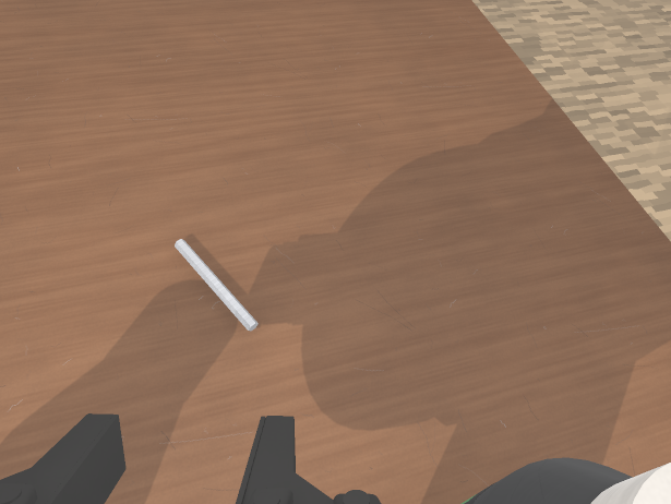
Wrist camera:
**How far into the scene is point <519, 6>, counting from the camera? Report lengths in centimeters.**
200.1 cm.

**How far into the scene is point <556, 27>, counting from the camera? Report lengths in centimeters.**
192.9 cm.

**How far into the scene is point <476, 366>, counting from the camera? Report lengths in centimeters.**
19.4 cm.

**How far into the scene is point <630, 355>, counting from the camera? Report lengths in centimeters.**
20.3 cm.

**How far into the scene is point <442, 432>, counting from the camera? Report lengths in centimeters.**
17.8 cm.

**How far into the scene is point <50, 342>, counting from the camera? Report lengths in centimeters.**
18.4 cm.

